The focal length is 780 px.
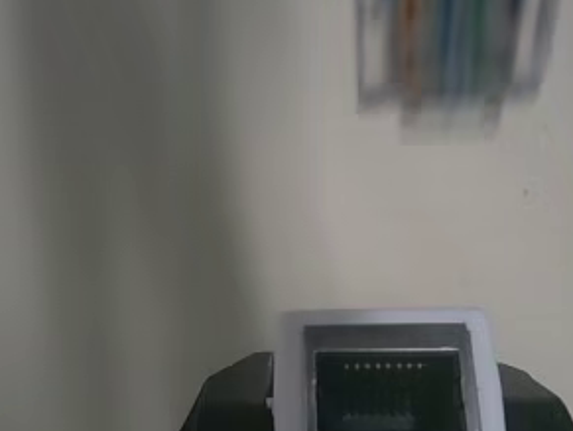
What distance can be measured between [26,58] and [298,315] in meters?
0.078

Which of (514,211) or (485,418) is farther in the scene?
(514,211)

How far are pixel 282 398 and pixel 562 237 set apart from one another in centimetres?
6.4

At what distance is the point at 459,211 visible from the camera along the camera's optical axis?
119 mm

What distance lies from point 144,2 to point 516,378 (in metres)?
0.090

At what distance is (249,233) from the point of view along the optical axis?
0.378 ft

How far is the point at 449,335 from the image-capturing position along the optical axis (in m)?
0.074

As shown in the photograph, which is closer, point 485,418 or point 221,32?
point 485,418

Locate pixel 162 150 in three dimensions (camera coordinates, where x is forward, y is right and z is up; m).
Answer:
(0.122, -0.019, 0.010)

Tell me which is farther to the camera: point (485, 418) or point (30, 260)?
point (30, 260)

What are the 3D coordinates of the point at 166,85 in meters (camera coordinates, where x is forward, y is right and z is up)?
(0.128, -0.019, 0.021)

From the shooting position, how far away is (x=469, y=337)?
74mm

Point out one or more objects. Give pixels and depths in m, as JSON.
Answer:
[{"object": "white coupler", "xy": [379, 418], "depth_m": 0.072}]

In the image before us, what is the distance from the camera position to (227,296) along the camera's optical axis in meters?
0.110

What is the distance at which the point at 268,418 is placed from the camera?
7.5 centimetres

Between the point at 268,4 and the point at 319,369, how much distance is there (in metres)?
0.081

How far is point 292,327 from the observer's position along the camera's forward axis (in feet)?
0.246

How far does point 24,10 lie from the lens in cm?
13.4
